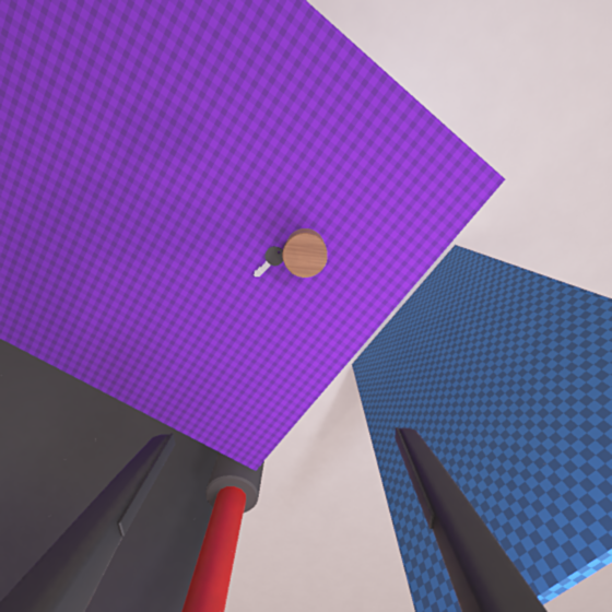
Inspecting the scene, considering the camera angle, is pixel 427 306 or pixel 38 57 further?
pixel 427 306

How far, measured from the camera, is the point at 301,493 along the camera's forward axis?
149.0 centimetres

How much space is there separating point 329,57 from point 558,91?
1.016 meters

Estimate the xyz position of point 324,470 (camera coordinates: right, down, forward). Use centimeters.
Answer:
(8.4, 76.4, 144.0)

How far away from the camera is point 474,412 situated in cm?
62.7

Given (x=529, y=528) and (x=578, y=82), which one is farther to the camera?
(x=578, y=82)

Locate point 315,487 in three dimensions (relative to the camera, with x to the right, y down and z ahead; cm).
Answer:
(4.4, 86.8, 147.8)

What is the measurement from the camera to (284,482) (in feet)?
4.813

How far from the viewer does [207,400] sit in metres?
0.480

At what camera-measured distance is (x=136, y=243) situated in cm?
39.8

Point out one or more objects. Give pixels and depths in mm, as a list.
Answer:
- cylinder (305, 252): 350 mm
- key (270, 259): 400 mm

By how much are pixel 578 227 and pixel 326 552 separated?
186.2 cm

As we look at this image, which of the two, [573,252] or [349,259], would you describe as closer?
[349,259]

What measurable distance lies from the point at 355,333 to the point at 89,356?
0.391 meters

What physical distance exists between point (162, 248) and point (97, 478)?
454 millimetres

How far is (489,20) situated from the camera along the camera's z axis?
869mm

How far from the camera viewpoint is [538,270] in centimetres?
111.2

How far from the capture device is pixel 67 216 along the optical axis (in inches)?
15.24
